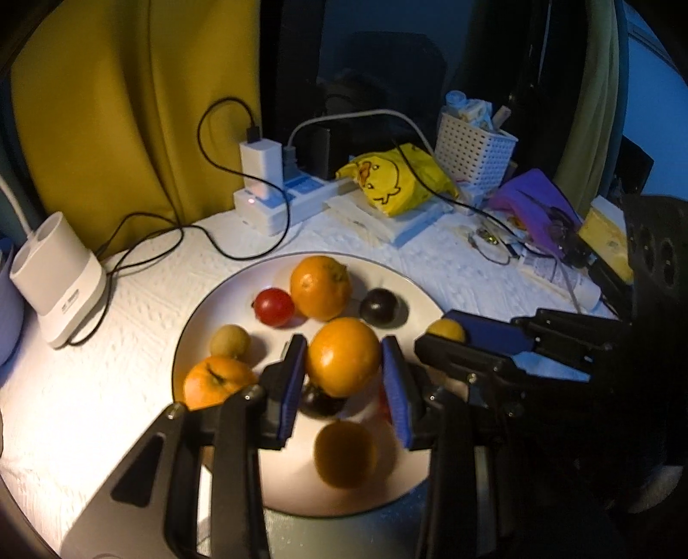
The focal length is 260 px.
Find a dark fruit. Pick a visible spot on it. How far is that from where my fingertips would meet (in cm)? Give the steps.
Where the fingertips would meet: pixel (342, 346), depth ≈ 13.1 cm
Dark fruit: pixel (378, 309), depth ≈ 17.7 cm
Ahead = object depth − fingertip depth = 17.7 − 13.1 = 4.6 cm
Right of the fingertips ≈ 2.5 cm
Down from the fingertips ≈ -1.3 cm
Distance = √(ahead² + right² + down²) = √(4.6² + 2.5² + (-1.3)²) = 5.4 cm
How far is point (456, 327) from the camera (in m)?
0.138
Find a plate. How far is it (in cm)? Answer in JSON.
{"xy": [292, 486], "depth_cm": 10.1}
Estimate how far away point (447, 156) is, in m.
0.350
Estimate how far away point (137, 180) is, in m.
0.191
